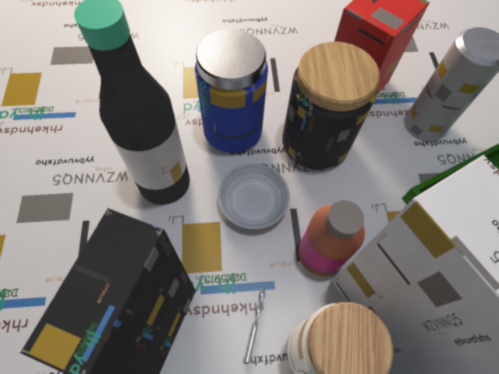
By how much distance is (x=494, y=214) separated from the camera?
205 mm

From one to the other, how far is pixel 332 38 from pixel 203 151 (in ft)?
0.873

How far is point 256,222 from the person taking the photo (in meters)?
0.413

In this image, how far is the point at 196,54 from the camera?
359mm

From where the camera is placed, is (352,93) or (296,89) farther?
(296,89)

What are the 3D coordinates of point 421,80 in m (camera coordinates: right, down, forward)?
(0.238, -0.148, 0.520)

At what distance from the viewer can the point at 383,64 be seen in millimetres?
422

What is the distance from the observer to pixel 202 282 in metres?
0.390

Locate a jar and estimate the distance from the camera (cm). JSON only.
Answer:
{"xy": [231, 89], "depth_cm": 35.6}

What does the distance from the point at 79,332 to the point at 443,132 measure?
0.442 m

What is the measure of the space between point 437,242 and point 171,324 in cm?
22.6

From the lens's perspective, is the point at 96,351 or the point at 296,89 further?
the point at 296,89

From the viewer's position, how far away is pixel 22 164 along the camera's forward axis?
44.6cm

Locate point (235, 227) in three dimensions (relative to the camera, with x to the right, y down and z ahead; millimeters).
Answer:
(-15, 45, 418)

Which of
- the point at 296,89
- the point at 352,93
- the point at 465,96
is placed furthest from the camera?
the point at 465,96

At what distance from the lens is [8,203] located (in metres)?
0.423

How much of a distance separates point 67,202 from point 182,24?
1.015 ft

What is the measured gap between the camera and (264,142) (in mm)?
468
